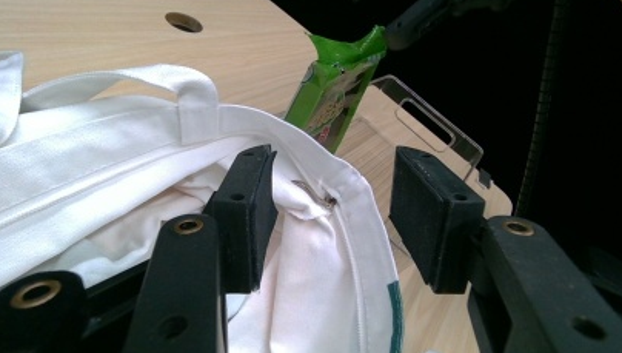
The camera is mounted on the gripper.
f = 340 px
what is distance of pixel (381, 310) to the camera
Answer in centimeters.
~19 centimeters

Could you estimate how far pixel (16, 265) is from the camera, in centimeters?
~16 centimeters

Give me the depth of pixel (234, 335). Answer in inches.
~8 inches

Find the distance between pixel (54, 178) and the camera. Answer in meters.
~0.17 meters

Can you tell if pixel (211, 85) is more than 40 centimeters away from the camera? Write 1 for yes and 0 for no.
0

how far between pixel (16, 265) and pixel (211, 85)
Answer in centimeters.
~13 centimeters

